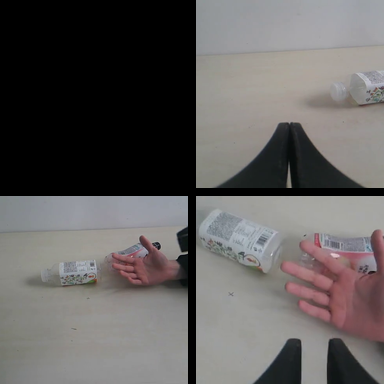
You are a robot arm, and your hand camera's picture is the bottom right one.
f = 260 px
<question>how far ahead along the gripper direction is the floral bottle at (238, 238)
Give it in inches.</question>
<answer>11.5 inches</answer>
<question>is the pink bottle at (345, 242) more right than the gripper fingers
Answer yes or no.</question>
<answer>yes</answer>
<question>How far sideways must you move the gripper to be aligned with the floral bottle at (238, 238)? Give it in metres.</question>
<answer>left 0.109 metres</answer>
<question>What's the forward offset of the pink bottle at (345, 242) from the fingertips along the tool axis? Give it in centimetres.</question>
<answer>29.8 centimetres</answer>
